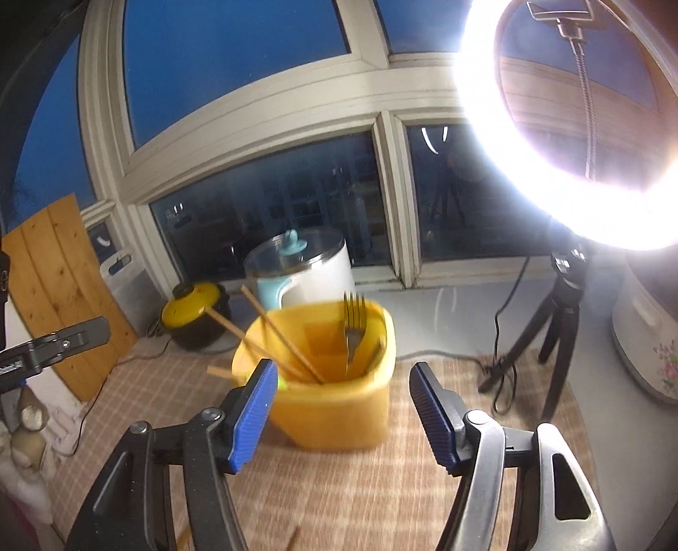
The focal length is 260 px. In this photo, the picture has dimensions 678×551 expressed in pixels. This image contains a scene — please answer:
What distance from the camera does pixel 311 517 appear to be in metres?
0.182

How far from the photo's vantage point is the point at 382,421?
0.739 ft

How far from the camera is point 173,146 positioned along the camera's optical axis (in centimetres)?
44.4

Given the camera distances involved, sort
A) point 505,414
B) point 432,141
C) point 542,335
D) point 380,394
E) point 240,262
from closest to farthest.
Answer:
point 380,394 < point 505,414 < point 542,335 < point 432,141 < point 240,262

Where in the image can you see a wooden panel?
(62, 305)

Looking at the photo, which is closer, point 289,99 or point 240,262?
point 289,99

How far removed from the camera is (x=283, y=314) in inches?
10.87

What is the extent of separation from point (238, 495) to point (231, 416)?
0.263 meters

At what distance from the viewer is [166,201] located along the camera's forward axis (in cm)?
58.6

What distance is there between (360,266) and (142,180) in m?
0.599

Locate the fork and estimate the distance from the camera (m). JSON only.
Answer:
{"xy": [354, 331], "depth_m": 0.268}

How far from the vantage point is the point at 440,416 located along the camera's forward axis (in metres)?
0.073

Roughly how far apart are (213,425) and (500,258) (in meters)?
0.599

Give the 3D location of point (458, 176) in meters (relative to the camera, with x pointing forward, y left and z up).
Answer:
(0.443, -0.228, 0.195)

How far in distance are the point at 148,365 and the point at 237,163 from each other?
0.488 meters

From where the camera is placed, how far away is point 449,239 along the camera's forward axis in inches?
20.25

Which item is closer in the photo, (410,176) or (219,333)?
(410,176)

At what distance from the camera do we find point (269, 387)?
10.0 centimetres

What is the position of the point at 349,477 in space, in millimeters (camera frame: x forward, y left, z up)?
(220, -10, -216)
